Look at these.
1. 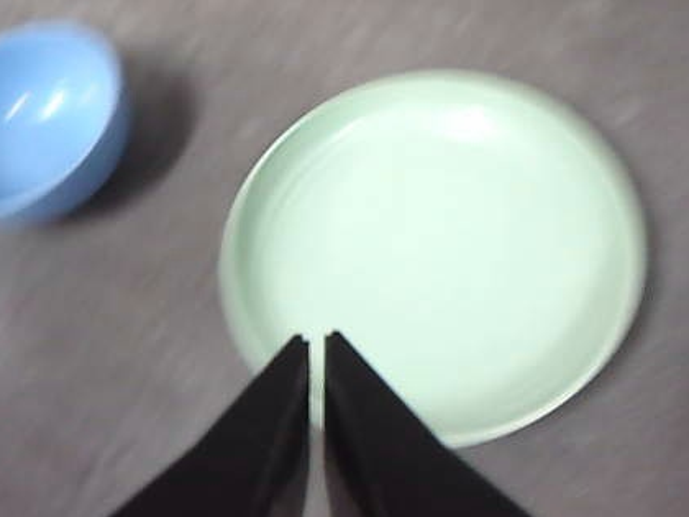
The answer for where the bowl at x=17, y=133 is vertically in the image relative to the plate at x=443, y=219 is up.
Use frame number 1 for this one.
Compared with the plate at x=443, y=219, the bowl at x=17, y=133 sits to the left in the photo.
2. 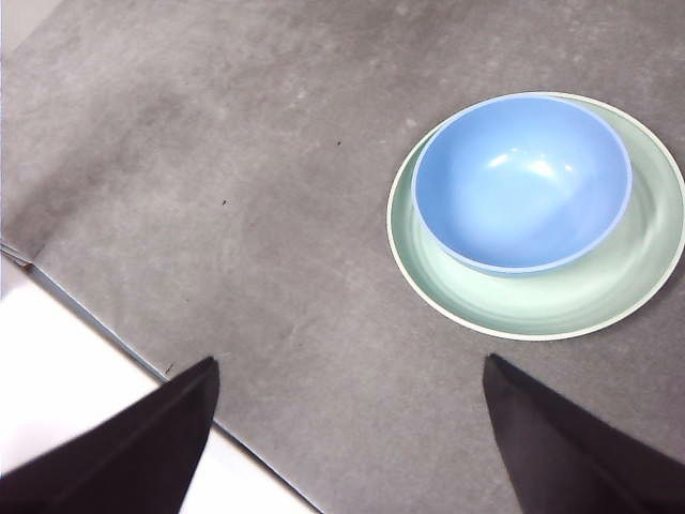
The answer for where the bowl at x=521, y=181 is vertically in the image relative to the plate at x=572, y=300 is up.
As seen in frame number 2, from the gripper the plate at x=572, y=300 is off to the right.
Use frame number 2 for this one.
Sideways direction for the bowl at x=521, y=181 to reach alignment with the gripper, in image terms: left.
